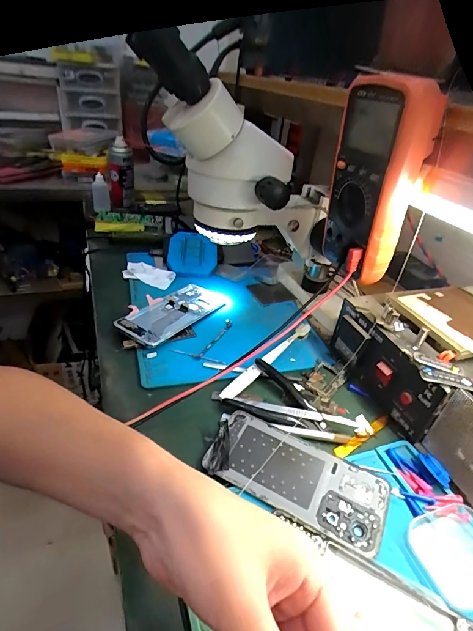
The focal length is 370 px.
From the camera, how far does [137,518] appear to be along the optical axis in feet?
0.657

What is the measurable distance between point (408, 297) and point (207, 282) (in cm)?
31.1

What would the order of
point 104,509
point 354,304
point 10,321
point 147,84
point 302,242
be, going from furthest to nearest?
point 10,321 > point 147,84 > point 302,242 > point 354,304 > point 104,509

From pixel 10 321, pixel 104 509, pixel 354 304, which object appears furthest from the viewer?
pixel 10 321

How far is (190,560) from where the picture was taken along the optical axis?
16.8 centimetres

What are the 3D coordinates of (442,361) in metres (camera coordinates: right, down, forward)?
(0.202, 0.045, 0.360)

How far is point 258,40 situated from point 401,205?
0.471 meters

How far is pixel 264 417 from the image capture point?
378 millimetres

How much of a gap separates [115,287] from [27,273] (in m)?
0.542

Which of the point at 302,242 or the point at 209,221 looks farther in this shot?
the point at 302,242

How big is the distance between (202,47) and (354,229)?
2.004 feet

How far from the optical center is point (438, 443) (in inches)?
14.00

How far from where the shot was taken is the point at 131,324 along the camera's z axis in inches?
18.71

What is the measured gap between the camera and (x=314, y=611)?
179 millimetres

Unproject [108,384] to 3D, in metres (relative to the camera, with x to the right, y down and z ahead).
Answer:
(-0.143, 0.077, 0.408)

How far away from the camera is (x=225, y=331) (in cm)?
50.9

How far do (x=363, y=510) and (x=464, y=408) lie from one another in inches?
4.99

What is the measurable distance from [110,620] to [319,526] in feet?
2.696

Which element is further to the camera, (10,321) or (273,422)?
(10,321)

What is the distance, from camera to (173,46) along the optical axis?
1.026 feet

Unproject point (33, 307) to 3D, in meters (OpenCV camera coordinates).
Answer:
(-0.746, -0.030, 1.344)

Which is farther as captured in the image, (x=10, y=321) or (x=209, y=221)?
(x=10, y=321)

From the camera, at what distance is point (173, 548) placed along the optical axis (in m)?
0.174
